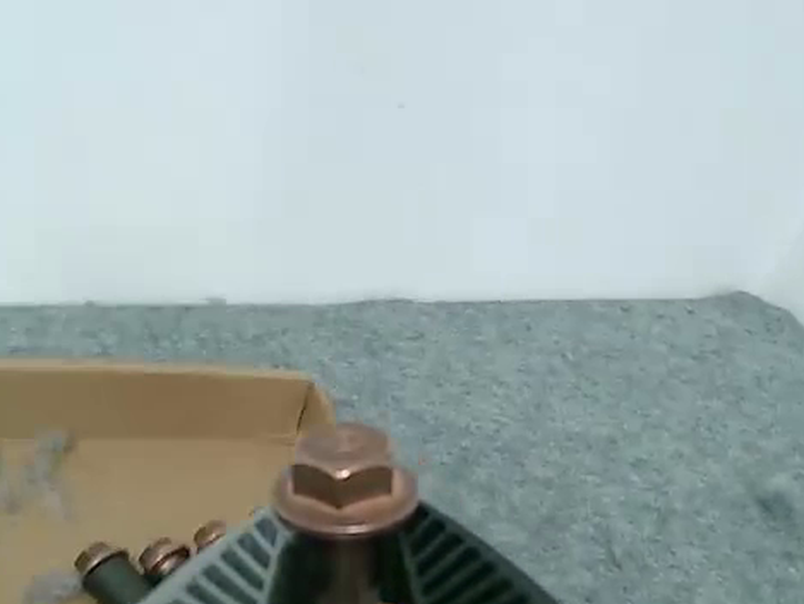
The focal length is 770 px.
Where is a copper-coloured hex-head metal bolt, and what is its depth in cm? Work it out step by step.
Pixel: (165, 555)
Opposite edges: (144, 572), (178, 544)
Apparent size = sqrt((178 - 144)^2 + (572 - 544)^2) = 44 px
True size ≈ 1.8 cm
Depth = focal length * true size / apparent size = 770 * 1.8 / 44 = 31.5 cm
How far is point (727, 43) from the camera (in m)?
0.548
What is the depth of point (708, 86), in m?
0.572
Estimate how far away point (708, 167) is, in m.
0.643
